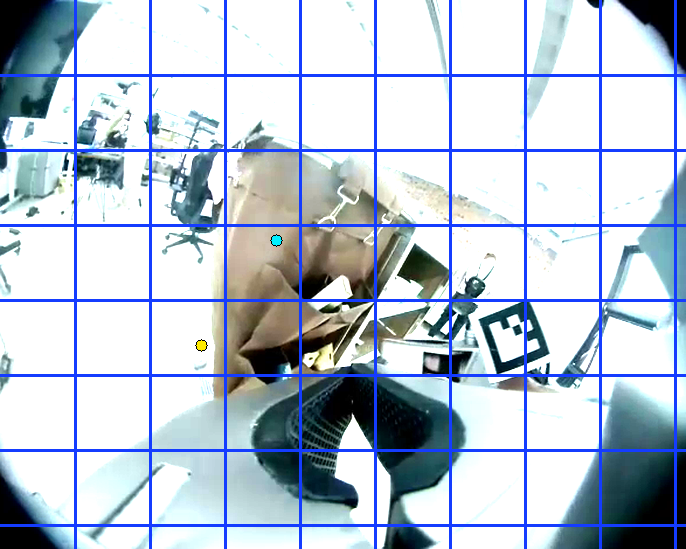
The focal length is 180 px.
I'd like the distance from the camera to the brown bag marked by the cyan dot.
Measured from the camera, the brown bag marked by the cyan dot is 0.21 metres away.
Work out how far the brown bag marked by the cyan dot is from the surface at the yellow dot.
In the real scene, the brown bag marked by the cyan dot and the surface at the yellow dot are separated by 1.07 metres, point to point.
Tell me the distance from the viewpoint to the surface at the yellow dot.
From where the picture was taken, the surface at the yellow dot is about 0.83 metres away.
